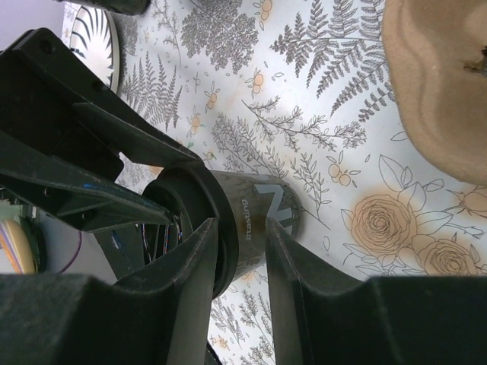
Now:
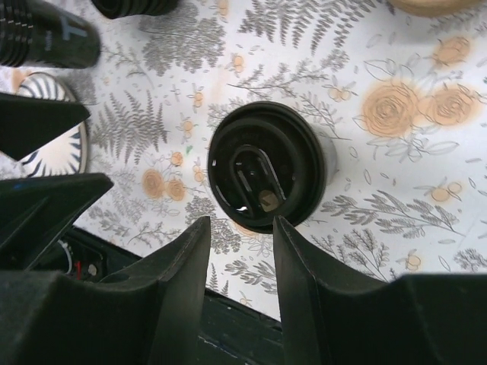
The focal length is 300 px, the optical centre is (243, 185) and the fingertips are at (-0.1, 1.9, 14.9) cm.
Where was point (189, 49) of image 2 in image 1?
[221, 42]
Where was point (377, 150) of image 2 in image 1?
[349, 257]
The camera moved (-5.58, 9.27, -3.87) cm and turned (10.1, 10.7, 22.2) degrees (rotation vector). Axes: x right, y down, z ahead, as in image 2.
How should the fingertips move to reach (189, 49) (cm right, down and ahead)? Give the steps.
Same point in image 1: (221, 42)
Lens distortion: small
Without the rotation = (221, 42) rotated by (-10.1, -10.7, -22.2) degrees = (125, 125)
Shift in y = 125 - 49 = 76 px
Pixels from centre = 125 - 185 = -60 px
Depth = (focal length * move down - pixels from centre * move ahead) / shift = (300 * 9.27 - (-60) * (-3.87)) / 76 = (2781 - 232.2) / 76 = 2548.8 / 76 = 33.5 cm
Right of the camera ≈ -6.1 cm
Down from the camera ≈ -15.4 cm
From the fingertips = (right, down, depth) - fingertips = (-6.1, -15.4, 33.5) - (-0.1, 1.9, 14.9) = (-6.0, -17.3, 18.6) cm
Between the fingers? no
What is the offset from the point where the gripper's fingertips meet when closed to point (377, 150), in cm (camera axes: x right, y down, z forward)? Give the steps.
Same point in image 1: (349, 257)
Lens distortion: small
Without the rotation = (349, 257) rotated by (-10.1, -10.7, -22.2) degrees = (323, 273)
Shift in y = 273 - 150 = 123 px
Pixels from centre = 273 - 185 = 88 px
Depth = (focal length * move down - pixels from centre * move ahead) / shift = (300 * 9.27 - 88 * (-3.87)) / 123 = (2781 - (-340.56)) / 123 = 3121.56 / 123 = 25.4 cm
Right of the camera = (x - centre x) * depth / focal length = (377 - 243) * 25.4 / 300 = 11.3 cm
Down from the camera = (y - centre y) * depth / focal length = (150 - 185) * 25.4 / 300 = -3.0 cm
From the fingertips = (right, down, depth) - fingertips = (11.3, -3.0, 25.4) - (-0.1, 1.9, 14.9) = (11.4, -4.9, 10.5) cm
Between the fingers? no
